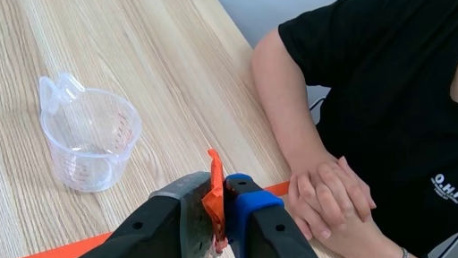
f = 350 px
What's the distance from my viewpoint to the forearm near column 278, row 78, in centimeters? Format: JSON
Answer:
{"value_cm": 60.3}
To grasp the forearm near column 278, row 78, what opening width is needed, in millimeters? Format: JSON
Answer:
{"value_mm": 77}
